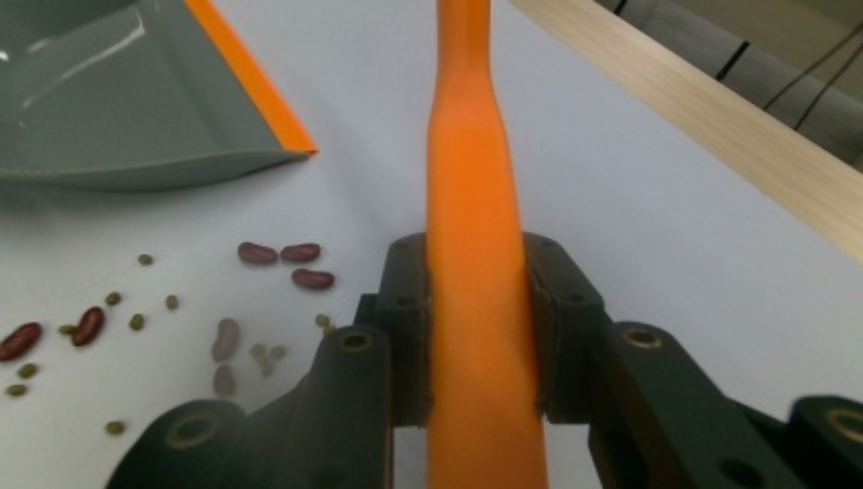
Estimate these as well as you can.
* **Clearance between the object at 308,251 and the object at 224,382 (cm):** 4.7
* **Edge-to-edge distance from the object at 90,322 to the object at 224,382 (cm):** 4.7
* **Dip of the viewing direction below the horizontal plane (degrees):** 56
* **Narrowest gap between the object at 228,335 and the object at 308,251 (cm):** 3.2
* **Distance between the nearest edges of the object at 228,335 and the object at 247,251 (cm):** 2.7
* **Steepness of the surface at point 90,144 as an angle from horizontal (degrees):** 3
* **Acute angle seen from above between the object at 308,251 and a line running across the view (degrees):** 2
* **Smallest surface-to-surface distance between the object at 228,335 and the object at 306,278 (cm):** 2.7
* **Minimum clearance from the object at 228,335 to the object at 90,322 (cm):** 4.2
